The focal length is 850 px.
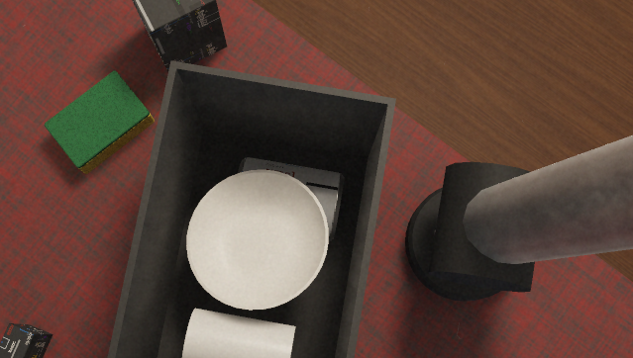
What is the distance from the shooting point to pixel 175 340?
2.998ft

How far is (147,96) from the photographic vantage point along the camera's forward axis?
3.175 ft

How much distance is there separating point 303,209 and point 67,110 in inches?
11.31

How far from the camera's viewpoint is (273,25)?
987 mm

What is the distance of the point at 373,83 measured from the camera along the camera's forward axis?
1.672m

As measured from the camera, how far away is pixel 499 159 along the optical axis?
5.408 feet

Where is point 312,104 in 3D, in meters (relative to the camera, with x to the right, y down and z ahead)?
(-0.004, -0.069, 0.784)

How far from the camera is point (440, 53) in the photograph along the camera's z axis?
1.686 m

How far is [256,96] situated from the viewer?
790 millimetres

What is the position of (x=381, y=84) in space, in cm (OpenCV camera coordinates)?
(12.7, -18.5, 167.2)

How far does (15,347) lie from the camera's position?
0.845 meters

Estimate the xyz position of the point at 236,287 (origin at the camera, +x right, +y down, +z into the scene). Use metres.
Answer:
(-0.079, 0.107, 0.841)

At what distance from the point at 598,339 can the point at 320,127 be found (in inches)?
14.96

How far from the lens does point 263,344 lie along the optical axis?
2.679 feet

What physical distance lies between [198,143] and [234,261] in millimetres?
156
